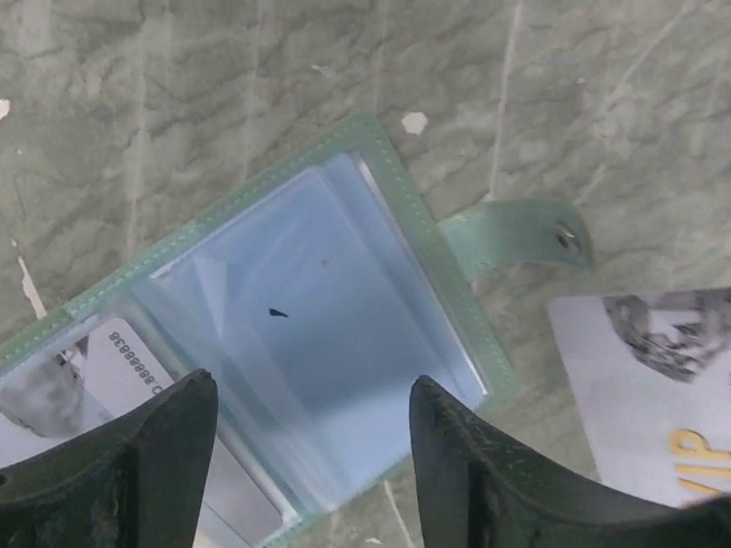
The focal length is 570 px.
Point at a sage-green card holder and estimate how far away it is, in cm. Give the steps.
Position in the image: (300, 294)
Endpoints: (171, 236), (346, 501)
Span in pixels = sqrt((346 - 171)^2 + (501 - 236)^2) = 318 px
Actual span ≈ 10.0 cm
Distance = focal length * actual span / span in pixels = 570 * 10.0 / 318 = 17.9 cm
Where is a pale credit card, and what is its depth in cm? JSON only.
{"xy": [730, 378], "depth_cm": 10.8}
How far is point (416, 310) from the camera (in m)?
0.179
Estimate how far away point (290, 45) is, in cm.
15.3
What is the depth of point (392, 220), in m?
0.169
